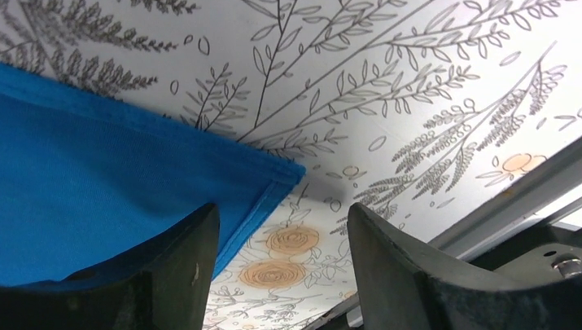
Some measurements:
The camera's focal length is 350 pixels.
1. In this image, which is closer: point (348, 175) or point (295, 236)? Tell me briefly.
Point (348, 175) is nearer.
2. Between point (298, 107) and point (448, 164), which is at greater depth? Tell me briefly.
The more distant is point (448, 164).
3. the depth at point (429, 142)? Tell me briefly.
About 129 mm.
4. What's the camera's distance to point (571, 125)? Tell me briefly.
Approximately 129 mm.
